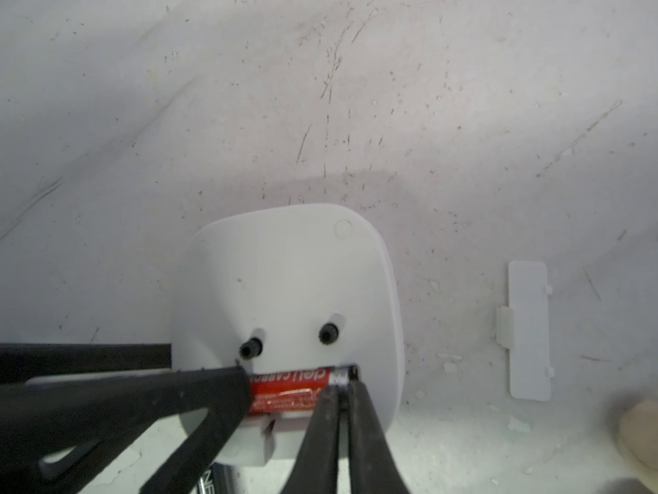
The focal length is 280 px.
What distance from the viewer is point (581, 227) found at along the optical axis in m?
0.126

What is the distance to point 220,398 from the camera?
3.74 inches

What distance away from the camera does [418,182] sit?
0.466 feet

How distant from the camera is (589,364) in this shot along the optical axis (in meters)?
0.120

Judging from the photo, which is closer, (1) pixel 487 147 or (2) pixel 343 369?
(2) pixel 343 369

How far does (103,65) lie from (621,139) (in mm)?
303

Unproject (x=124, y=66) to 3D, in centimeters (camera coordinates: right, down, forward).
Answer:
(-13.2, -10.9, 18.2)

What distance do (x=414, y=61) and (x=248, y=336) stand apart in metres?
0.156

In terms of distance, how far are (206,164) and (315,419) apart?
0.466 ft

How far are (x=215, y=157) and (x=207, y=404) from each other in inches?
4.84

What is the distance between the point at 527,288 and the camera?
0.127 meters

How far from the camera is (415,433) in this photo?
12.9cm

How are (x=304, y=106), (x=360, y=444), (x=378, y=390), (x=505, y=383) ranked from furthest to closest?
(x=304, y=106) > (x=505, y=383) > (x=378, y=390) > (x=360, y=444)

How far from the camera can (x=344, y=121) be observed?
0.153 metres

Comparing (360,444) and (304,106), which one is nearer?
(360,444)

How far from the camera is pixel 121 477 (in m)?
0.152

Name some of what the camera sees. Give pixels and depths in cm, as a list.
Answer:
- white alarm [285,277]: 10.8 cm
- red battery [290,392]: 10.2 cm
- white cover [528,329]: 12.5 cm

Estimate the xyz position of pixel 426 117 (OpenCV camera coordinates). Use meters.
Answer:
(0.053, -0.065, 0.145)
